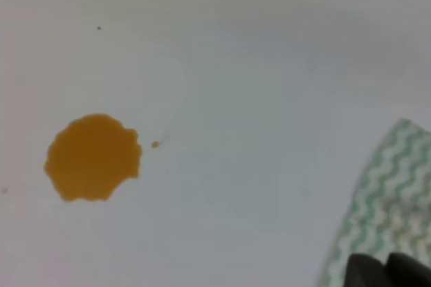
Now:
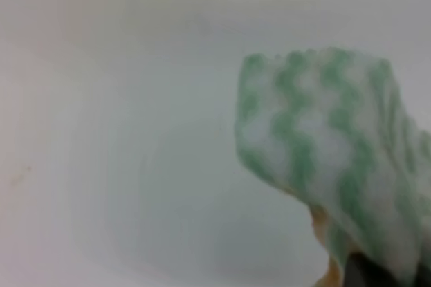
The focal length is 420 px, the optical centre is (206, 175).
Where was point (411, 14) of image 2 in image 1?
out of view
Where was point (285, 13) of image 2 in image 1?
[359, 75]
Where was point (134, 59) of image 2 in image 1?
[243, 89]
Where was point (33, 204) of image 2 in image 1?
[155, 176]
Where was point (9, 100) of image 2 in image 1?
[152, 103]
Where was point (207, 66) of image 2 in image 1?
[295, 103]
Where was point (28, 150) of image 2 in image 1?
[158, 139]
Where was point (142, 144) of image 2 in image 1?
[236, 150]
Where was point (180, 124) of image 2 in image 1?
[267, 141]
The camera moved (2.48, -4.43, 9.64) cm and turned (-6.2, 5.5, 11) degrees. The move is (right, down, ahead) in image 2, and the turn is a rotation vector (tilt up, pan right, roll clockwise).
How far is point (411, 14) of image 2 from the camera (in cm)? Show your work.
Match in image 1: out of view, so can't triangulate
Estimated depth ~ 27.4 cm
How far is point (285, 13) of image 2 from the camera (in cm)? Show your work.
Match in image 1: (359, 75)
Lens distortion: small
With the camera's turn undone = (359, 75) rotated by (6.2, -5.5, -11) degrees = (293, 5)
Shift in x = 293 - 285 = 8 px, too small to triangulate
Estimated depth ~ 27.5 cm
